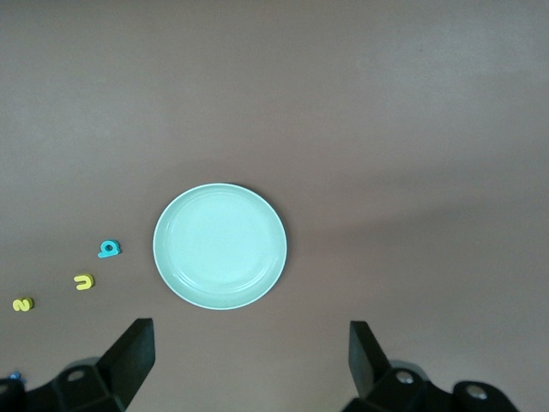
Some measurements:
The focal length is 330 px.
How much distance separates the camera from the blue plate at (220, 248)?
A: 51.9 cm B: 28.2 cm
Answer: A: 51.9 cm
Give me the width of the blue plate at (220, 248), please.
A: 34.4 cm B: 11.4 cm C: 59.6 cm D: 19.8 cm
Answer: D: 19.8 cm
